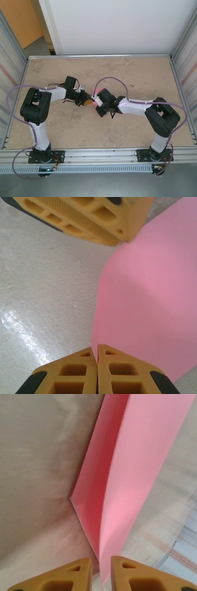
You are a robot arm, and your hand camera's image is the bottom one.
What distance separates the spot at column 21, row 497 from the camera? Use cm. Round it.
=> 7 centimetres
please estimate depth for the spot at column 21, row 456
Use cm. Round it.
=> 7 centimetres
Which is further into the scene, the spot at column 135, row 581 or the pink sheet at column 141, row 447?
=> The pink sheet at column 141, row 447
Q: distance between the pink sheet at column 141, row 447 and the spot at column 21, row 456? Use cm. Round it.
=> 8 centimetres
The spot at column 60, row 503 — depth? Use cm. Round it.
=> 9 centimetres
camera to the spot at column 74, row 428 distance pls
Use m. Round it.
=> 0.08 metres
